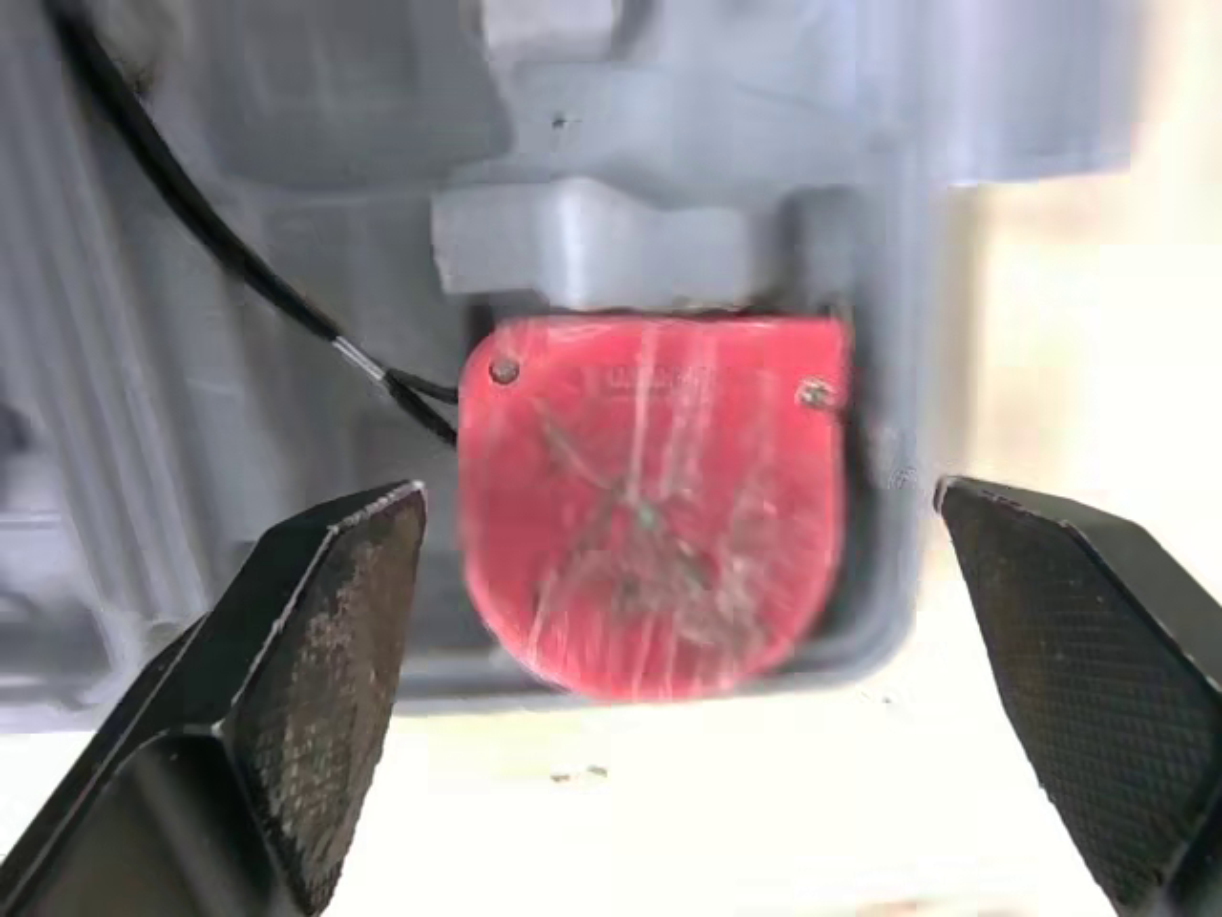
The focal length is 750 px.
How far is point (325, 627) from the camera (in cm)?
6.8
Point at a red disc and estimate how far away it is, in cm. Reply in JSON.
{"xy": [652, 472], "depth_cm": 10.4}
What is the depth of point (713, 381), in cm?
10.3
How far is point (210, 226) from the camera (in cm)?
10.6
